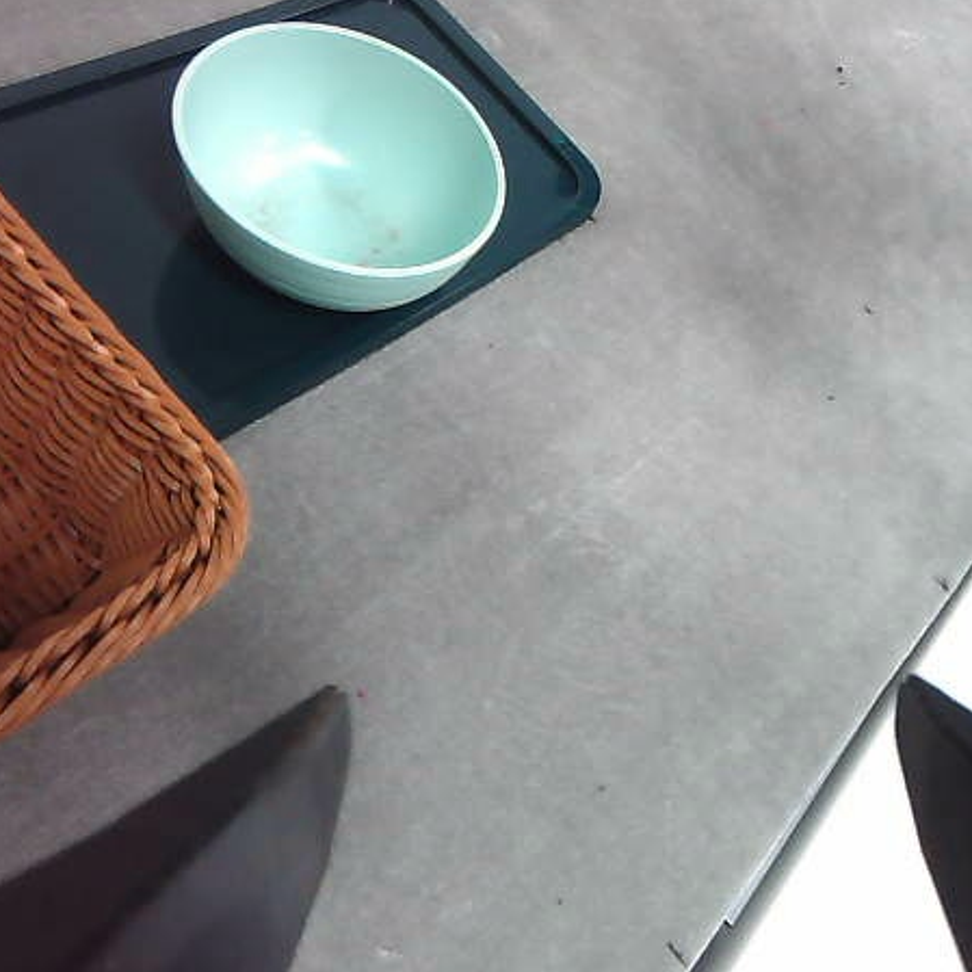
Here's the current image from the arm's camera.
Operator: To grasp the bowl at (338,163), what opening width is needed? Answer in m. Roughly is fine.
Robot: A gripper closing on the bowl at (338,163) needs an opening of about 0.12 metres.
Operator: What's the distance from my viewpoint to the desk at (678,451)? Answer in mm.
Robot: From the viewpoint of this photo, the desk at (678,451) is 444 millimetres away.
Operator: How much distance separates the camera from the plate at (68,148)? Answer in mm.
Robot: Along the camera's viewing axis, the plate at (68,148) is 384 millimetres out.
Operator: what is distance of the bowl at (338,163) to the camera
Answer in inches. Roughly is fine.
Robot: Relative to the camera, the bowl at (338,163) sits at a depth of 17 inches.
